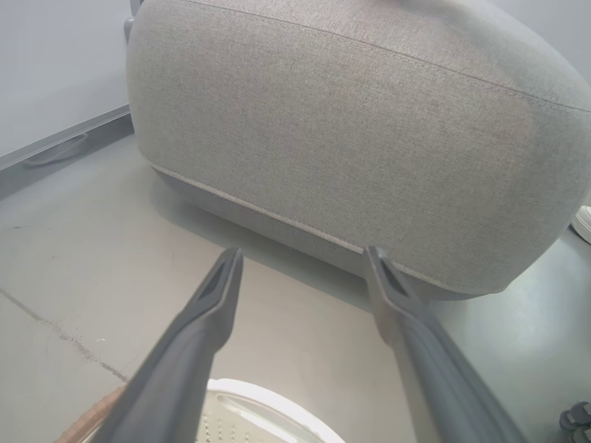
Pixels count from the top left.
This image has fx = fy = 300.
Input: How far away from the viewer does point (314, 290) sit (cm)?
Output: 45.2 cm
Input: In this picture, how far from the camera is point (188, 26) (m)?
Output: 0.307 m
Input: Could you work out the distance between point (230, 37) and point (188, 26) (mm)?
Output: 54 mm
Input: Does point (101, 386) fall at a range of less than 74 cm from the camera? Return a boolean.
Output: true
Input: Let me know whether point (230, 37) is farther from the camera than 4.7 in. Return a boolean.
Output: true
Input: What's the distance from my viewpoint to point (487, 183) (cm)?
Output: 25.7 cm
